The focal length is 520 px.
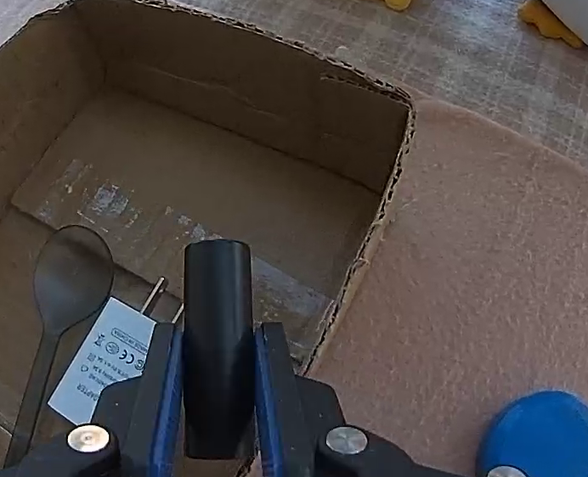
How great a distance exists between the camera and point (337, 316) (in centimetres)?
13.4

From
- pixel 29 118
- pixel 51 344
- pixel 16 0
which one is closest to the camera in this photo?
pixel 51 344

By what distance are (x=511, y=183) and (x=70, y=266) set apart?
19.3 centimetres

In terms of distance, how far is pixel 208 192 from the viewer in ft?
0.716

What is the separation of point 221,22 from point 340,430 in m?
0.151

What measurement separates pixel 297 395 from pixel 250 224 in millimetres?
121

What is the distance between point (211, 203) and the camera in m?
0.216

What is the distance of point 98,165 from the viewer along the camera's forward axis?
22.5 centimetres

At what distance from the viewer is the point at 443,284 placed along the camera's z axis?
0.203m

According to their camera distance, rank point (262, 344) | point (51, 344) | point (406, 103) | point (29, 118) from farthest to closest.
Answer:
point (29, 118), point (51, 344), point (406, 103), point (262, 344)

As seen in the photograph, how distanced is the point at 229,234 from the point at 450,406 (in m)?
0.109

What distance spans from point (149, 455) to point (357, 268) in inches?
3.02

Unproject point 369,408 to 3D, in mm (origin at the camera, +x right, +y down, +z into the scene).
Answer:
(29, 62, 184)

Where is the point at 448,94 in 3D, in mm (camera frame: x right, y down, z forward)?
(78, -69, 245)

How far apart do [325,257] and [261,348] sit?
9.3 centimetres

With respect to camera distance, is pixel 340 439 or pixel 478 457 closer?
pixel 340 439

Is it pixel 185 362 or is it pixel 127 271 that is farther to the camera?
pixel 127 271

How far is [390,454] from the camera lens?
0.080 metres

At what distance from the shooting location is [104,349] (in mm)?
170

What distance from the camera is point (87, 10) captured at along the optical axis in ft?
0.668

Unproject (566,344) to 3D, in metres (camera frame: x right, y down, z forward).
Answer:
(0.111, 0.043, 0.189)

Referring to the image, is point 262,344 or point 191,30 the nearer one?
point 262,344

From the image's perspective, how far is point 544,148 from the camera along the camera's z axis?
0.740 feet
